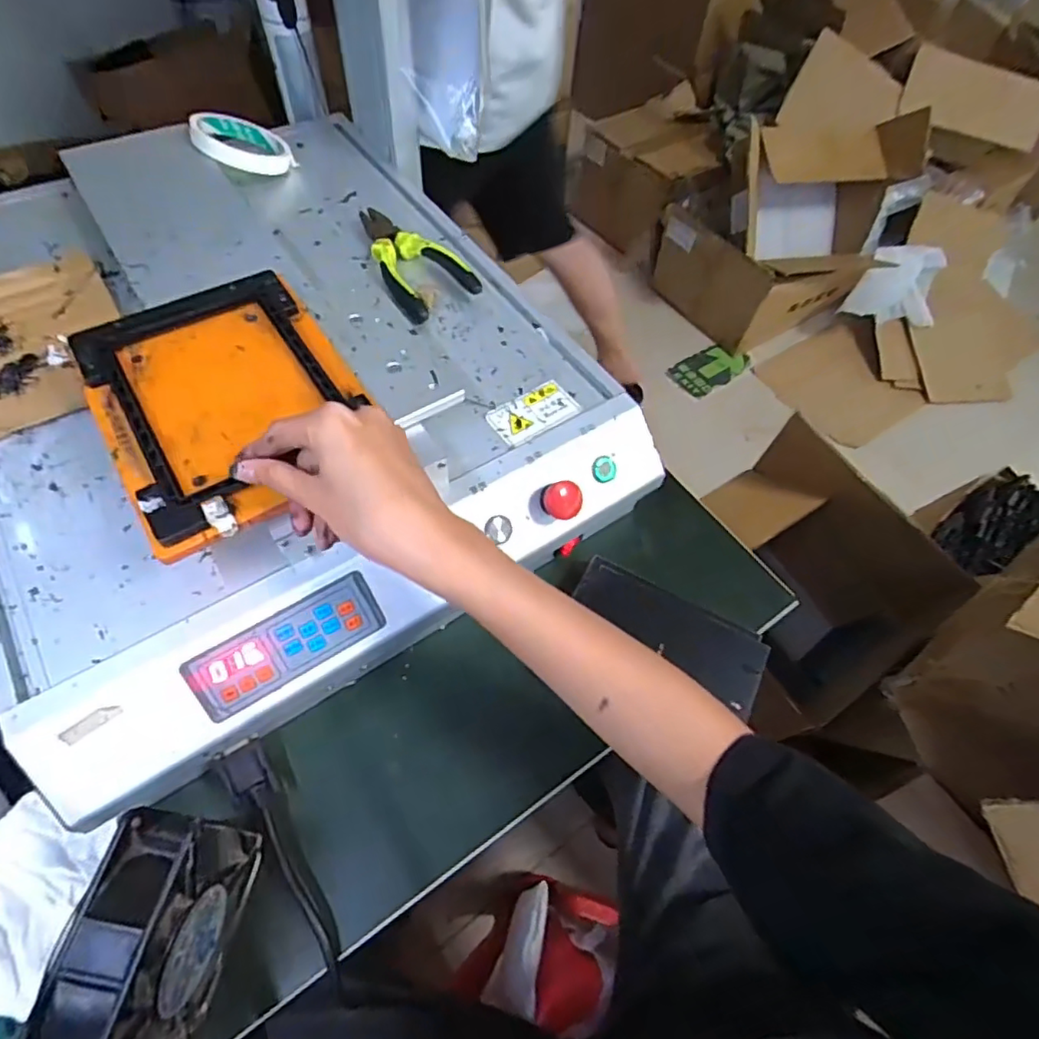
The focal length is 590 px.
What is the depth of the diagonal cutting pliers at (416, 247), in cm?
53.2
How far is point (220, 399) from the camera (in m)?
0.38
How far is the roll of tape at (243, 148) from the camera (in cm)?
59.5
